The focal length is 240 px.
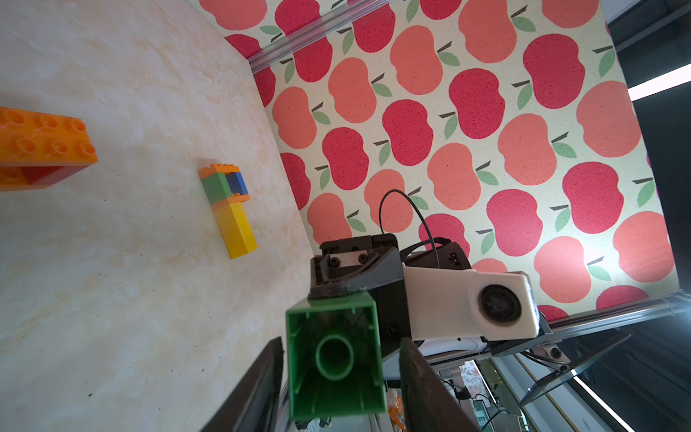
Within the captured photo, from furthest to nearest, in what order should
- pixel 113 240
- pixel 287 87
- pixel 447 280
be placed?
pixel 287 87, pixel 113 240, pixel 447 280

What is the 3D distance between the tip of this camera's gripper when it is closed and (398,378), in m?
0.074

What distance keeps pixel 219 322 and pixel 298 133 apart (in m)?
0.605

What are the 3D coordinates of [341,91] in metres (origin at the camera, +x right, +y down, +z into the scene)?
(0.001, -0.354, 0.759)

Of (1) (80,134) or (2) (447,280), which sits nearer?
(2) (447,280)

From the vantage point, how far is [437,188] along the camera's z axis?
0.730m

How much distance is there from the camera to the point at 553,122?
662 millimetres

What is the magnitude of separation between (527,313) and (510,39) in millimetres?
824

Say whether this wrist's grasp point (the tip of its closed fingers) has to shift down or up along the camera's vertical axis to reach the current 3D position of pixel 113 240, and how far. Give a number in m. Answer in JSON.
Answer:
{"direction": "up", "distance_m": 0.024}

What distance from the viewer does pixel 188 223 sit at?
32.3 cm

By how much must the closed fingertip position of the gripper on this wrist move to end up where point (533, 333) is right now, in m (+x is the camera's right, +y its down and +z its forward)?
(0.097, 0.007, 0.026)

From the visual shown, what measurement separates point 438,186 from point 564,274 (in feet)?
1.388

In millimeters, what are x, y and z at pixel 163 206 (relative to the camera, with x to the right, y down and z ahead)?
(-217, -5, 295)

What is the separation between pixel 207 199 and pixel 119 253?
15.2 cm

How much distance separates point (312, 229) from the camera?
0.809 metres

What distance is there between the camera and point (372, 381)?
86mm

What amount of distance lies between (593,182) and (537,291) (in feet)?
1.040

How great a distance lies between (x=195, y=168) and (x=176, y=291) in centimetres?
17.8

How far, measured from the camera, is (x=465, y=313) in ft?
0.484

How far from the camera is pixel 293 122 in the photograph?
2.603ft

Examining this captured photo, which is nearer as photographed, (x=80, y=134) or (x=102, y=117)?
(x=80, y=134)

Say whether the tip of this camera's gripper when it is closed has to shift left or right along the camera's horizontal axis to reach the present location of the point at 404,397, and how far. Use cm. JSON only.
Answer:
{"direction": "right", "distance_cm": 2.3}

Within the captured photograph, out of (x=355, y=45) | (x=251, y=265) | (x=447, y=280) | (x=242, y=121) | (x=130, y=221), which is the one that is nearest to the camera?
(x=447, y=280)

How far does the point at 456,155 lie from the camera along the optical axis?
713mm

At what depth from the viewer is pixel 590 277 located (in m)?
0.679

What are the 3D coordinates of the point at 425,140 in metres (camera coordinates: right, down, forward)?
(0.255, -0.200, 0.726)

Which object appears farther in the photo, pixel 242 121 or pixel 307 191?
pixel 307 191
